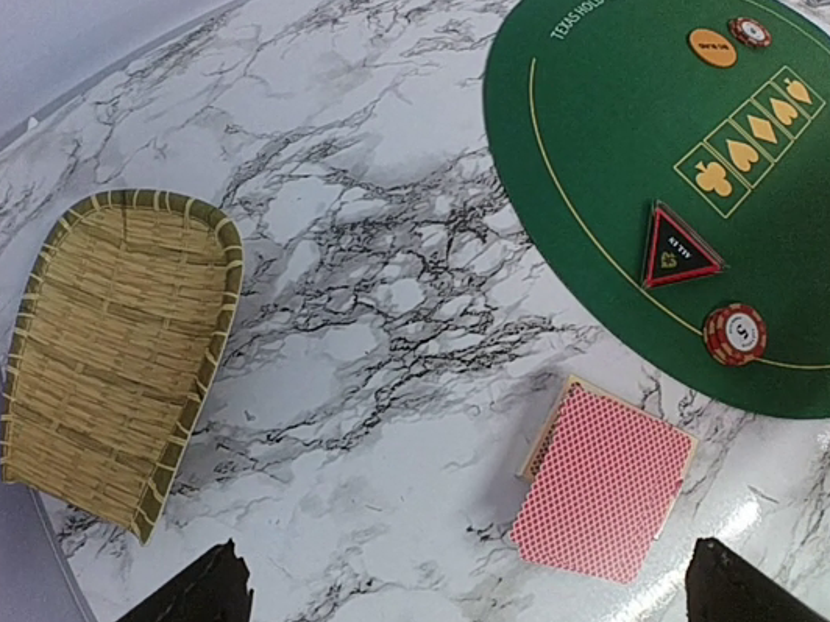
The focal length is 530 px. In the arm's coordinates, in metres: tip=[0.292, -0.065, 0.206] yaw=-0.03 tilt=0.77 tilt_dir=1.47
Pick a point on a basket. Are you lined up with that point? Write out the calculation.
Basket: pixel (130, 300)
Spot straight below the gripper: (443, 518)
Gap right in the picture ≈ -0.211 m
Gap up in the picture ≈ 0.128 m
Picture right, in the arm's axes = (cos(yaw), sin(yaw)) = (cos(-0.03), sin(-0.03)) = (1.000, -0.030)
Picture up, in the arm's axes = (-sin(yaw), cos(yaw)) = (0.030, 1.000)
Move = gap right × picture right + gap up × picture up = -0.211 × (1.000, -0.030) + 0.128 × (0.030, 1.000) = (-0.207, 0.134) m
Goal = tip + move = (0.292, -0.065) + (-0.207, 0.134) = (0.085, 0.069) m
Length of the move = √((-0.207)² + 0.134²) = 0.247 m
Lined up (within 0.02 m)? 0.247 ≥ 0.02, so no
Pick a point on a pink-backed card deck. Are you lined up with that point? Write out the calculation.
Pink-backed card deck: pixel (609, 463)
Spot straight below the gripper: (443, 518)
Gap right in the picture ≈ 0.086 m
Gap up in the picture ≈ 0.028 m
Picture right, in the arm's axes = (cos(yaw), sin(yaw)) = (cos(-0.03), sin(-0.03)) = (1.000, -0.030)
Picture up, in the arm's axes = (-sin(yaw), cos(yaw)) = (0.030, 1.000)
Move = gap right × picture right + gap up × picture up = 0.086 × (1.000, -0.030) + 0.028 × (0.030, 1.000) = (0.087, 0.025) m
Goal = tip + move = (0.292, -0.065) + (0.087, 0.025) = (0.379, -0.040) m
Length of the move = √(0.087² + 0.025²) = 0.091 m
Lined up (within 0.02 m)? 0.091 ≥ 0.02, so no
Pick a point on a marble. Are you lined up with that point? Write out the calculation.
Marble: pixel (407, 342)
Spot straight below the gripper: (443, 518)
Gap right in the picture ≈ -0.020 m
Gap up in the picture ≈ 0.104 m
Picture right, in the arm's axes = (cos(yaw), sin(yaw)) = (cos(-0.03), sin(-0.03)) = (1.000, -0.030)
Picture up, in the arm's axes = (-sin(yaw), cos(yaw)) = (0.030, 1.000)
Move = gap right × picture right + gap up × picture up = -0.020 × (1.000, -0.030) + 0.104 × (0.030, 1.000) = (-0.017, 0.105) m
Goal = tip + move = (0.292, -0.065) + (-0.017, 0.105) = (0.275, 0.040) m
Length of the move = √((-0.017)² + 0.105²) = 0.106 m
Lined up (within 0.02 m)? 0.106 ≥ 0.02, so no
